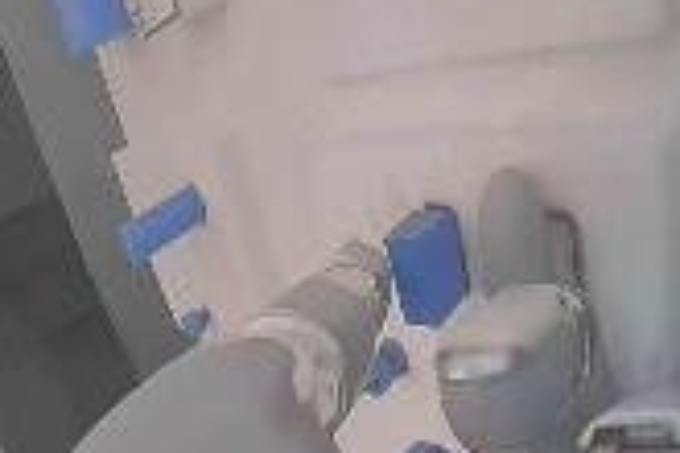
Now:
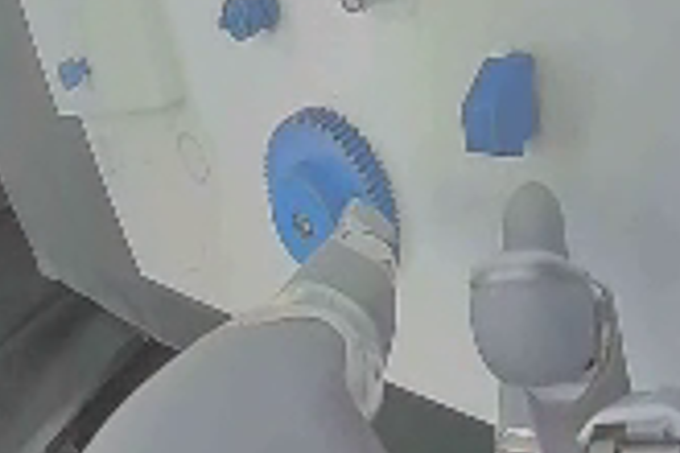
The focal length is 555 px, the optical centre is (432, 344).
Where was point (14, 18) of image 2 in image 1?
[125, 209]
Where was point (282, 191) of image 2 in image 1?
out of view
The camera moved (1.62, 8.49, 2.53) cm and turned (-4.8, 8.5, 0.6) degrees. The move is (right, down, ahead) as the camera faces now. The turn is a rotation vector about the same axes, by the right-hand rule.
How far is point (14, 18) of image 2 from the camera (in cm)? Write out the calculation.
Match in image 1: (125, 209)
Lens distortion: too large to triangulate
Estimated depth ≈ 33.0 cm
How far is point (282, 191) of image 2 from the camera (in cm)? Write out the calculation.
Match in image 1: out of view, so can't triangulate
Estimated depth ≈ 19.7 cm
